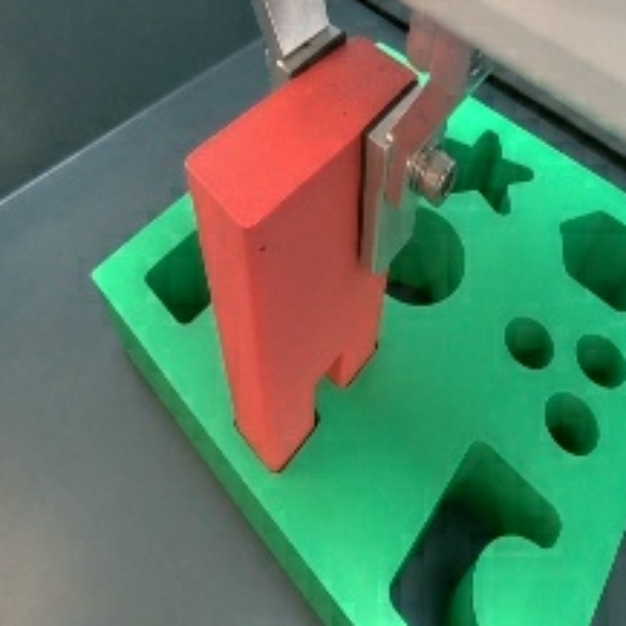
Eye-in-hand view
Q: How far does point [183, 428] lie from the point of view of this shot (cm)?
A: ~22.9 cm.
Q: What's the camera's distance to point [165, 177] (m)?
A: ~0.329 m.
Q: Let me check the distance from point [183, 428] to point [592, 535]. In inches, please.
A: ~7.2 in.
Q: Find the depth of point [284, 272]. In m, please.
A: ~0.118 m.
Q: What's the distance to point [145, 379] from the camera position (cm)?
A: ~25.1 cm.
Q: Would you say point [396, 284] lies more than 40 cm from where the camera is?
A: No.
